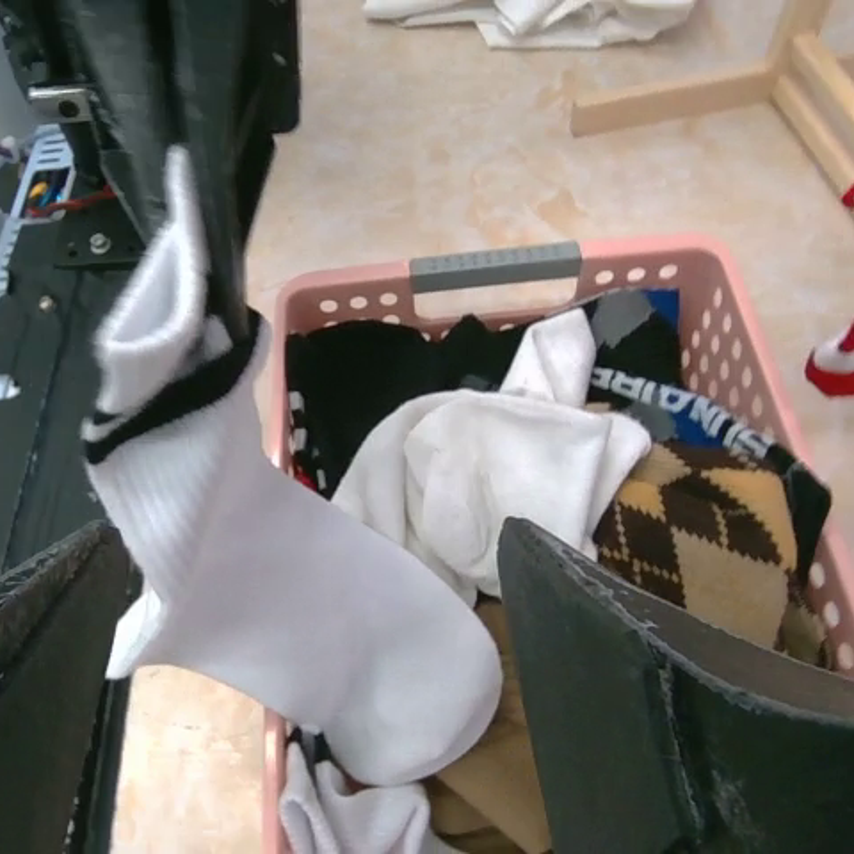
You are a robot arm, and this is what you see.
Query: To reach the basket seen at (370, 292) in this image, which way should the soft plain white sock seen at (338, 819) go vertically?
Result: Up
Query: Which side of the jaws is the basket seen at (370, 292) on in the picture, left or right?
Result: Right
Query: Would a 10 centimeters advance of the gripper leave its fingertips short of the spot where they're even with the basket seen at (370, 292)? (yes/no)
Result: Yes
